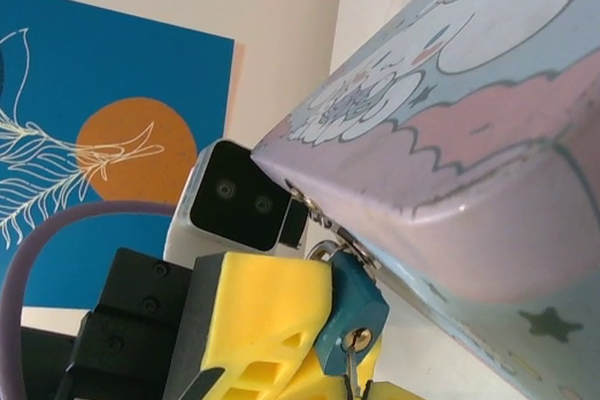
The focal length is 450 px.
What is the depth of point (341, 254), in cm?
12.2
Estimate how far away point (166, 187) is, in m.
0.65
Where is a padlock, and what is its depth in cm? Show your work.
Position in the image: (348, 310)
Edges: (347, 251), (353, 360)
Size in the image = √((353 - 347)² + (360 - 251)²) = 109 px
Real size ≈ 2.9 cm
Distance from the camera = focal length × real size / size in the image = 450 × 2.9 / 109 = 12.0 cm
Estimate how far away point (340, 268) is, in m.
0.12
